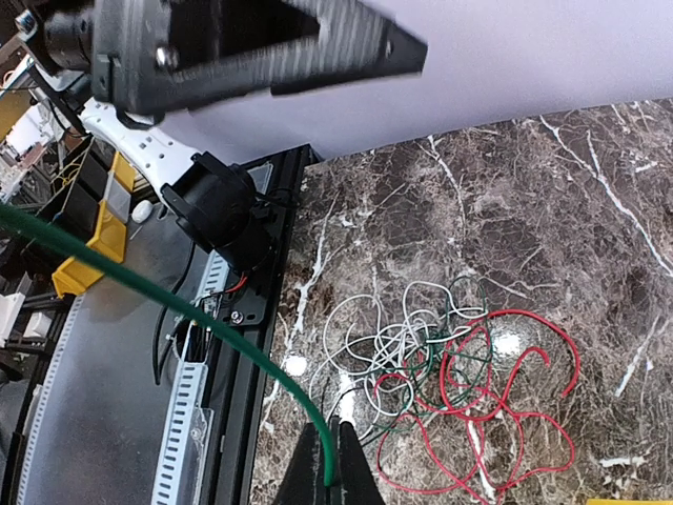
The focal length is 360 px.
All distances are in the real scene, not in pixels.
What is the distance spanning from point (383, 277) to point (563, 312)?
180 mm

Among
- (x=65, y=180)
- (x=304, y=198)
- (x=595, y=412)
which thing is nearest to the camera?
(x=595, y=412)

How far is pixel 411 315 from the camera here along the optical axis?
12.91 inches

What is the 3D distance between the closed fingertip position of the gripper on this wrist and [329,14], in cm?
11.7

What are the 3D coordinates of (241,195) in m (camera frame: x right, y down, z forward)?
(-0.085, -0.058, 0.350)

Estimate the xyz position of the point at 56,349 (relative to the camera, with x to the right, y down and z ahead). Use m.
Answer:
(-0.518, 0.183, 0.539)

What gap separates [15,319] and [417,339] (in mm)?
925

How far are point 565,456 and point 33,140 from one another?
395.0 centimetres

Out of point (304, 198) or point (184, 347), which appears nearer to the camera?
point (184, 347)

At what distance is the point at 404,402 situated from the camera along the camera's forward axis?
0.922 ft

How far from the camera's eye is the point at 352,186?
0.465 meters

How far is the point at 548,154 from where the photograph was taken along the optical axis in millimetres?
367

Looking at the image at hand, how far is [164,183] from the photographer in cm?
33.7

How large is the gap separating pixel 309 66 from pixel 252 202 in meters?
0.281

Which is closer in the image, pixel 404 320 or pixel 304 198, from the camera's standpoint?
pixel 404 320

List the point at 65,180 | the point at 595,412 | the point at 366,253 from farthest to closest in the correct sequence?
the point at 65,180, the point at 366,253, the point at 595,412

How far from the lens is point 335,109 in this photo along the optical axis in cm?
50.8

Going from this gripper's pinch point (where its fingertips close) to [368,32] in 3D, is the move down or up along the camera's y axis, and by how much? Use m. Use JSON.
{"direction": "up", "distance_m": 0.111}

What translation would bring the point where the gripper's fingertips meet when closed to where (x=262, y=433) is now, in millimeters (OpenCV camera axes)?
(-62, 120, 218)

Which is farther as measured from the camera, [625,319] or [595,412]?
[625,319]

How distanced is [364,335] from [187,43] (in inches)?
11.49

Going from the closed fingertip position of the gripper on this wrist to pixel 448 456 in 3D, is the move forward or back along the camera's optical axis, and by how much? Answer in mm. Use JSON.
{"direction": "forward", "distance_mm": 147}

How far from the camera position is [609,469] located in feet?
0.580

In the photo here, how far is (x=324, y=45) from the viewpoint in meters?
0.087

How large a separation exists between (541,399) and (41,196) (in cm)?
373.7

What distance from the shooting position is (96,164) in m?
0.642

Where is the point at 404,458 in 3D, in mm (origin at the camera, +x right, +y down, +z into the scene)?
(62, 164, 253)
